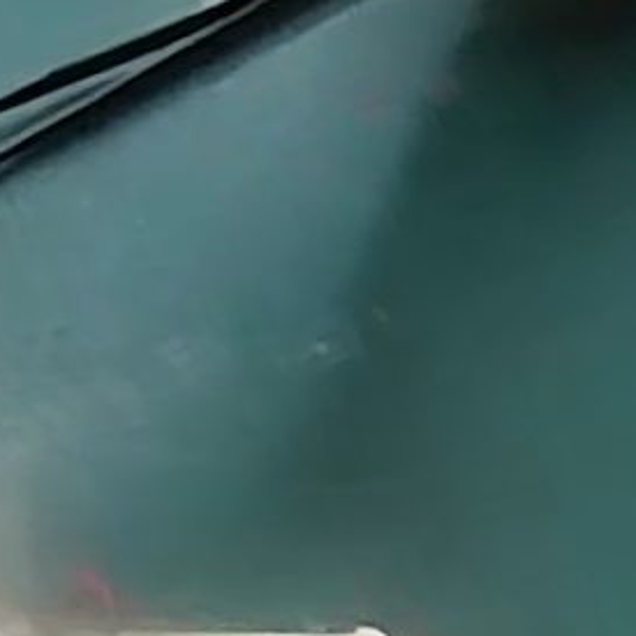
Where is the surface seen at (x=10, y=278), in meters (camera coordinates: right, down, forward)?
(-0.058, -0.007, 0.262)

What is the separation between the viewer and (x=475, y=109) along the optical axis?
30.0 centimetres

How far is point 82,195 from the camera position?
0.275 m

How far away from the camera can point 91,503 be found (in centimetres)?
23.4

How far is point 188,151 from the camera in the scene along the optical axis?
0.286 metres

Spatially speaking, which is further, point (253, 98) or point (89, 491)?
point (253, 98)

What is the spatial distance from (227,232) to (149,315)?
1.05 inches

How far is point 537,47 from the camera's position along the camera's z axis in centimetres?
30.7

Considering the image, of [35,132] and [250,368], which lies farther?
[35,132]

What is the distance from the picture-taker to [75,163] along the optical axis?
0.918 ft

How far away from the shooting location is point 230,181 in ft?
0.927

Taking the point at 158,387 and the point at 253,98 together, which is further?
the point at 253,98

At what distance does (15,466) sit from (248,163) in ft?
0.271

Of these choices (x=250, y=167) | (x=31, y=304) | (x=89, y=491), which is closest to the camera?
(x=89, y=491)

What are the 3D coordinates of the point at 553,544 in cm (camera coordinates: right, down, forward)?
(3.9, 3.7, 24.0)

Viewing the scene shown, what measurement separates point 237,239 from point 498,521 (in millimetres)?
74

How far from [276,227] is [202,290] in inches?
0.92

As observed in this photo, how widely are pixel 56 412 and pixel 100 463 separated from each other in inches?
0.55

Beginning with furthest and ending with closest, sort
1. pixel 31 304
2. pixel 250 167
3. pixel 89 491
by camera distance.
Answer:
pixel 250 167 → pixel 31 304 → pixel 89 491

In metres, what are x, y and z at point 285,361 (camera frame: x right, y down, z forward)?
(-0.006, 0.008, 0.254)

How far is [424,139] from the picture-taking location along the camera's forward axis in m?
0.294

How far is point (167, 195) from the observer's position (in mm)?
278

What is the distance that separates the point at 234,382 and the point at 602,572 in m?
0.069
